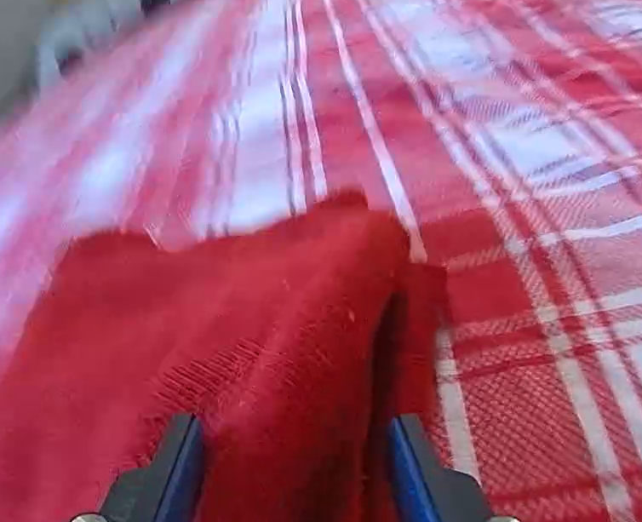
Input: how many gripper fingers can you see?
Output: two fingers
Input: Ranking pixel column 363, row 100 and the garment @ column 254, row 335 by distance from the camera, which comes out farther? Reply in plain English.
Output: Pixel column 363, row 100, I'd say.
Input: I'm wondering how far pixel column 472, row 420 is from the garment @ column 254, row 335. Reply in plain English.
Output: ~2.9 inches
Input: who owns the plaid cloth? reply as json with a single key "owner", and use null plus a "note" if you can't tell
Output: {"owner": null, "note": "can't tell who owns it from the photo"}
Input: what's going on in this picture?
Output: a gripper with two dark and blue fingers is at a piece of red knit fabric lying on a red and white plaid cloth.
